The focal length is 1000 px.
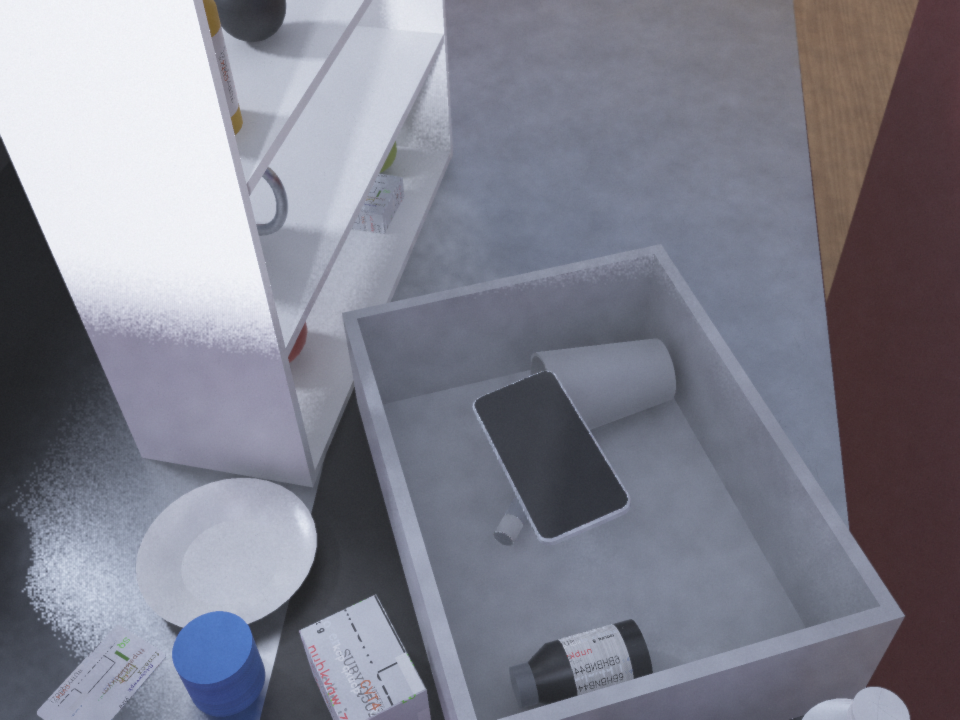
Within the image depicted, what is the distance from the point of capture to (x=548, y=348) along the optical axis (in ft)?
3.163

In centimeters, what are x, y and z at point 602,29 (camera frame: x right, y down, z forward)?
(17.7, -47.8, 144.6)

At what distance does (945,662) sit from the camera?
1179 millimetres

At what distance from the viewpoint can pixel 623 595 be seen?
0.804 meters

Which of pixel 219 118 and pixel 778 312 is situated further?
pixel 778 312

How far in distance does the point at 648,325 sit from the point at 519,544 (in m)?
0.264

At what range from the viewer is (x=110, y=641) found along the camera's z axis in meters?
0.792

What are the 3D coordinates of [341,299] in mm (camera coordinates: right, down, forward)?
(-145, -63, 1047)

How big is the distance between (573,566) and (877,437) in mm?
926

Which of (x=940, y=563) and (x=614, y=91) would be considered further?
(x=614, y=91)

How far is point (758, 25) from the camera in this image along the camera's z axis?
1442 millimetres

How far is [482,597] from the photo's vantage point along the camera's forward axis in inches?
31.75

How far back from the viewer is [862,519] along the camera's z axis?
160.9 cm

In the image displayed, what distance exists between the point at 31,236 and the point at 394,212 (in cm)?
42.0

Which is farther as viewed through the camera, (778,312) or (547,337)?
(778,312)

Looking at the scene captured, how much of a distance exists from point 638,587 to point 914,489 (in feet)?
2.358

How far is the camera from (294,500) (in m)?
0.858

